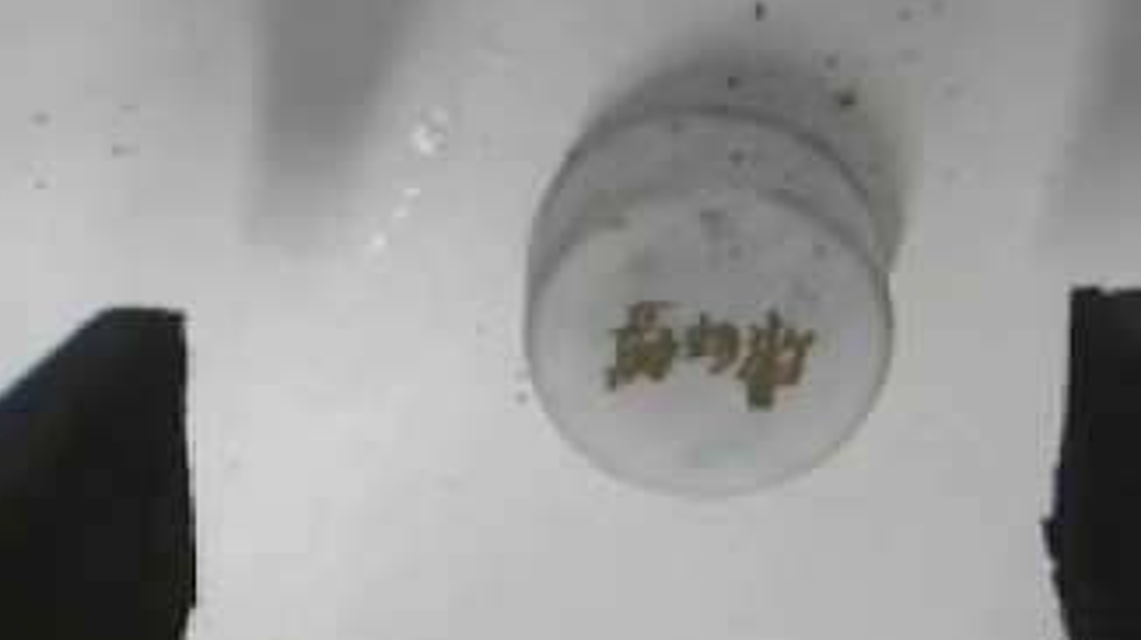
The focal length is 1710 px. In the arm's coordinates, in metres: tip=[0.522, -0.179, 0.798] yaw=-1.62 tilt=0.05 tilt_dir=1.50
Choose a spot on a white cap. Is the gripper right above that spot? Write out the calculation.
White cap: at (708, 309)
Spot straight below the gripper: (640, 348)
Error right in the image: about 0.006 m
Error up in the image: about 0.003 m
Image right, in the arm's axes = (cos(yaw), sin(yaw)) = (cos(-1.62), sin(-1.62)) = (-0.049, -0.999)
Image up, in the arm's axes = (-sin(yaw), cos(yaw)) = (0.999, -0.049)
Move = error right * image right + error up * image up = 0.006 * (-0.049, -0.999) + 0.003 * (0.999, -0.049) = (0.003, -0.006) m
Goal = tip + move = (0.522, -0.179) + (0.003, -0.006) = (0.525, -0.185) m
Length of the move = sqrt(0.003^2 + (-0.006)^2) = 0.007 m
Lined up (within 0.02 m)? 0.007 < 0.02, so yes
